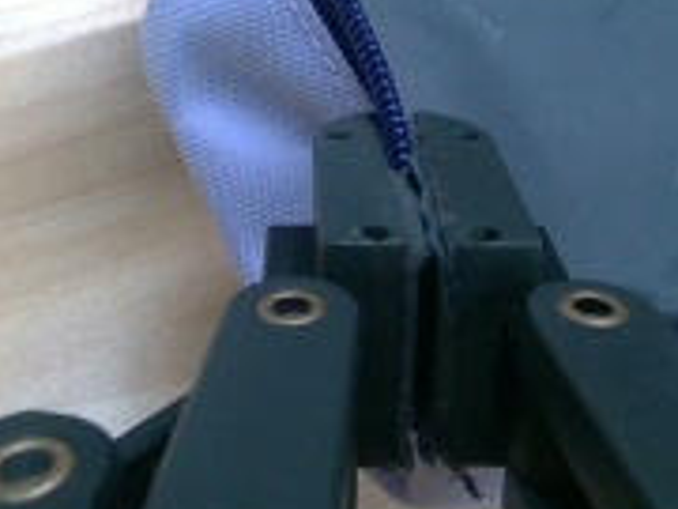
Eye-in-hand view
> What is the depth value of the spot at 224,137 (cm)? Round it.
12 centimetres from the camera.
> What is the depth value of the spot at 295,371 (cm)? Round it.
6 centimetres from the camera.
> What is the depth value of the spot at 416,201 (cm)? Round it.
9 centimetres from the camera.
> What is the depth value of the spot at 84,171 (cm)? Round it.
23 centimetres from the camera.
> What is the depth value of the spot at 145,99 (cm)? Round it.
24 centimetres from the camera.
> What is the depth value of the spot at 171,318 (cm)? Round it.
21 centimetres from the camera.
